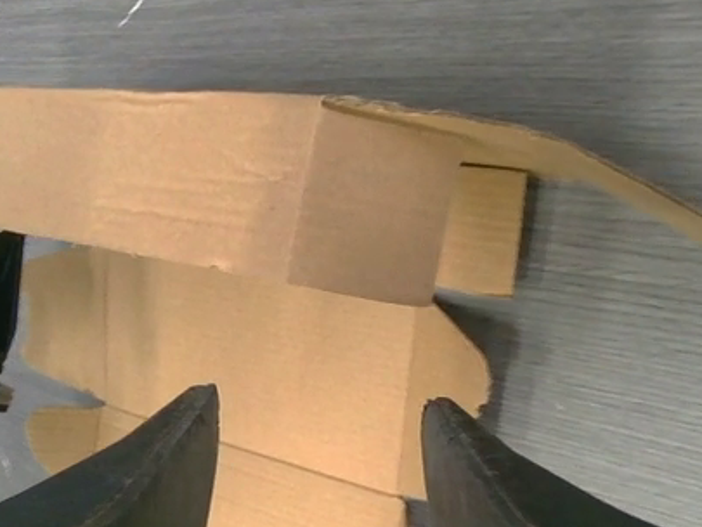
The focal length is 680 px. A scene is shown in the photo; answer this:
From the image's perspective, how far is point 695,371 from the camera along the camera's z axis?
0.728ft

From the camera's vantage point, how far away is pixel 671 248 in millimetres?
224

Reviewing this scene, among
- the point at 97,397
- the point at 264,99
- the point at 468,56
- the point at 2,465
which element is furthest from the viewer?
the point at 2,465

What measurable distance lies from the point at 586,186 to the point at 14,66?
0.316 m

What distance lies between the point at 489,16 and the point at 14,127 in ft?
0.559

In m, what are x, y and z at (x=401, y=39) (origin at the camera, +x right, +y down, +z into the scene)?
(0.019, -0.084, 0.265)

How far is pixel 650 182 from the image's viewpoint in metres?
0.226

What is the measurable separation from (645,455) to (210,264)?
0.527 ft

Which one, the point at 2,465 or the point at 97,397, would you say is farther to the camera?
the point at 2,465

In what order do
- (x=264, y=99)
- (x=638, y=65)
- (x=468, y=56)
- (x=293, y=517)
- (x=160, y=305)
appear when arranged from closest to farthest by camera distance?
(x=264, y=99) < (x=638, y=65) < (x=468, y=56) < (x=293, y=517) < (x=160, y=305)

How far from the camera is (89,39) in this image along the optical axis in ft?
1.144

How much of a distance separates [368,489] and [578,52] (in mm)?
187

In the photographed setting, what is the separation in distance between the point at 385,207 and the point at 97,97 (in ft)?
0.333

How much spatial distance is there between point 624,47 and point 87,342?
0.295 m

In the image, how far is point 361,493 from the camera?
11.27 inches

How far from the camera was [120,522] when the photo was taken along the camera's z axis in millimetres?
79

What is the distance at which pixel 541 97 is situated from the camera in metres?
0.241

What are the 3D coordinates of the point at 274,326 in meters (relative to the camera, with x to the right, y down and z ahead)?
(-0.034, 0.029, 0.301)

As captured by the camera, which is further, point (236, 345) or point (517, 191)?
point (236, 345)

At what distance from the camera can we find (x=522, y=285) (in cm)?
24.9

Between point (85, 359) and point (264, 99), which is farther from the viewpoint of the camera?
point (85, 359)

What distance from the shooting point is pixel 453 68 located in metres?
0.256

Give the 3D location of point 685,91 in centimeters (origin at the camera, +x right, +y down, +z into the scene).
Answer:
(10.4, -5.3, 21.9)
